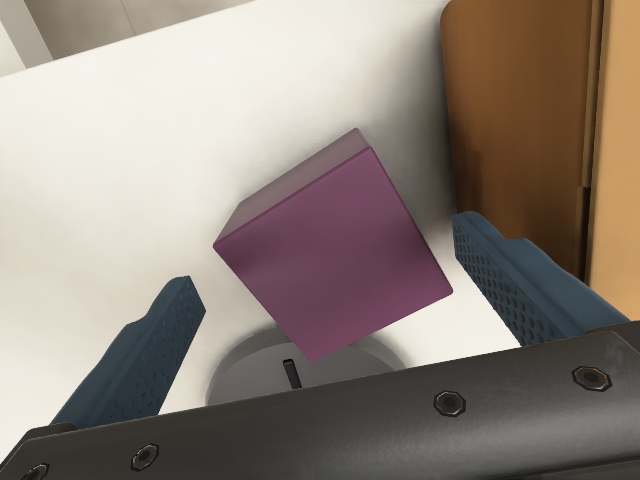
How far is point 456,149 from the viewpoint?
205 mm

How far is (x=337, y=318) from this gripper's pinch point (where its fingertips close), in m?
0.051

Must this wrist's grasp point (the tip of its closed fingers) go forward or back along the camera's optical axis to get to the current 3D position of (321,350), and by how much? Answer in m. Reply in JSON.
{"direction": "forward", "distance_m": 0.049}

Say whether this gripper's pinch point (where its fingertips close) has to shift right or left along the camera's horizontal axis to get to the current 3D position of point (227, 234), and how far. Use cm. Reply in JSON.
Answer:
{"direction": "left", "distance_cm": 4.5}

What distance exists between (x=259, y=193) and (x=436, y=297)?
11.7cm

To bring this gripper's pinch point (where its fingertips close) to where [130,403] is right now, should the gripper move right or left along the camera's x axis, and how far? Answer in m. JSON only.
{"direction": "left", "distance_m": 0.054}

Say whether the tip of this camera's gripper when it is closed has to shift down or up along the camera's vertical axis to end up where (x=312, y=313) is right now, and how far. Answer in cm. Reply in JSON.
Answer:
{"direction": "down", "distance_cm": 2.8}

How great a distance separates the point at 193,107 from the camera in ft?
0.685

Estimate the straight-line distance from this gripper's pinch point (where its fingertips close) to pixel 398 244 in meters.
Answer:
0.044

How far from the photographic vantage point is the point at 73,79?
0.202m

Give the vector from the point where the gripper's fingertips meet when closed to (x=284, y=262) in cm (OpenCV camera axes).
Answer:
(-1.8, 0.0, 2.6)

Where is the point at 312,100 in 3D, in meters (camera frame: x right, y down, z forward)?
(-0.004, -0.081, 0.207)

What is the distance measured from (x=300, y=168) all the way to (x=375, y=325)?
0.097 metres

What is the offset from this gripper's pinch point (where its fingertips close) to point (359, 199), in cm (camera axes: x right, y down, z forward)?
(1.8, -3.0, 1.2)

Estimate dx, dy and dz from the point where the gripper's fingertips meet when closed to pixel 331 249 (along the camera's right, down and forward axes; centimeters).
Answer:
(0.5, -0.6, 2.3)

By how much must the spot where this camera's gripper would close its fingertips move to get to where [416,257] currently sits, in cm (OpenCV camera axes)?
(4.7, -0.2, 2.4)

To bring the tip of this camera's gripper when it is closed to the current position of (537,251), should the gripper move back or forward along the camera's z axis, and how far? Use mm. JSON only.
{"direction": "back", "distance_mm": 47}

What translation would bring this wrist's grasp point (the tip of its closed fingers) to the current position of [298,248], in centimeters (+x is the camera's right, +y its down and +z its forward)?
(-1.1, -0.7, 2.2)

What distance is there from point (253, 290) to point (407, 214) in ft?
0.283

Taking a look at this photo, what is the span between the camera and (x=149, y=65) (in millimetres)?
199
